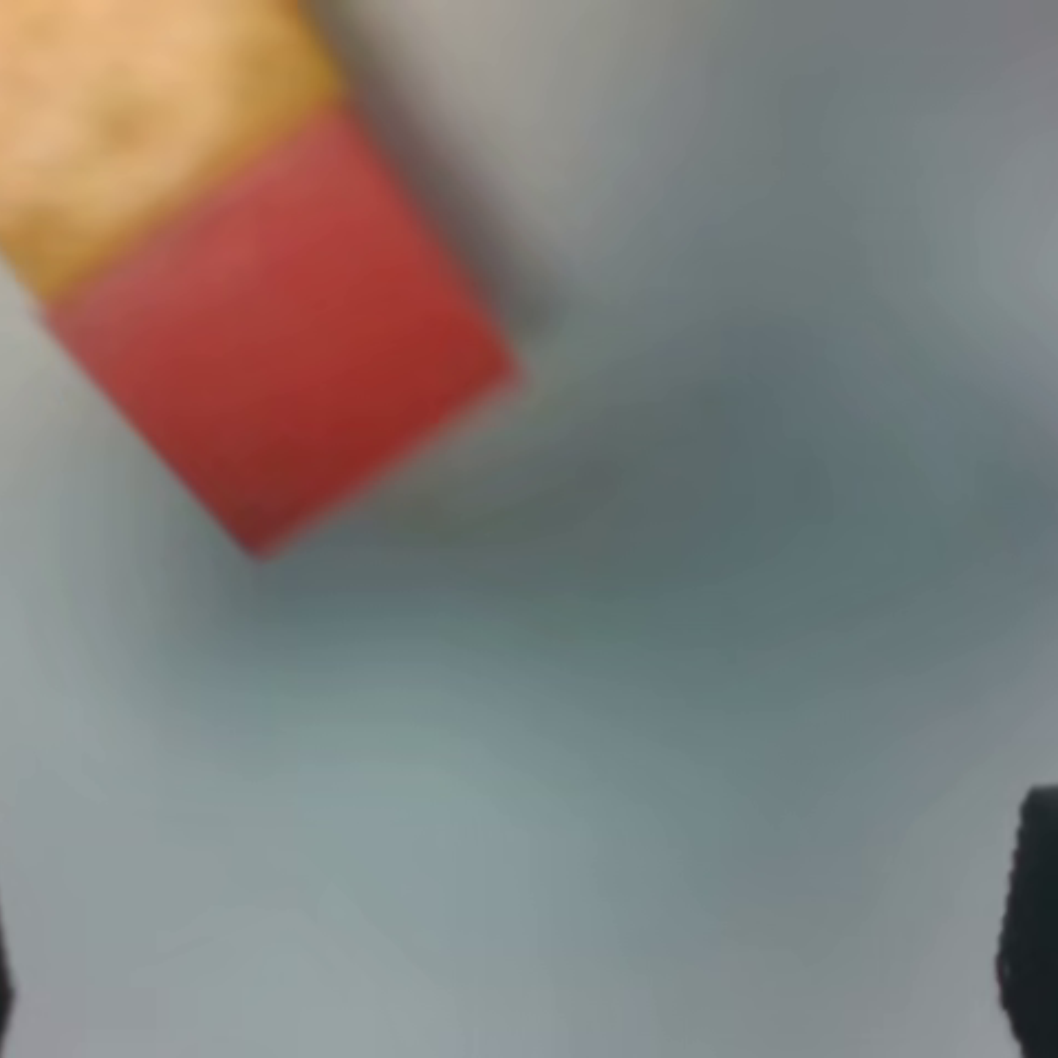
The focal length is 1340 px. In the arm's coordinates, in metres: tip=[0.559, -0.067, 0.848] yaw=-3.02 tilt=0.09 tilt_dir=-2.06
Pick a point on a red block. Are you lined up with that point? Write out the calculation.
Red block: pixel (294, 331)
Spot straight below the gripper: (409, 534)
Gap right in the image ≈ -0.015 m
Gap up in the image ≈ 0.038 m
Image right, in the arm's axes = (cos(yaw), sin(yaw)) = (cos(-3.02), sin(-3.02)) = (-0.993, -0.121)
Image up, in the arm's axes = (-sin(yaw), cos(yaw)) = (0.121, -0.993)
Move = gap right × image right + gap up × image up = -0.015 × (-0.993, -0.121) + 0.038 × (0.121, -0.993) = (0.019, -0.036) m
New position = tip + move = (0.559, -0.067) + (0.019, -0.036) = (0.578, -0.103) m
Distance to move = √(0.019² + (-0.036)²) = 0.041 m
Lined up (within 0.02 m)? 0.041 ≥ 0.02, so no
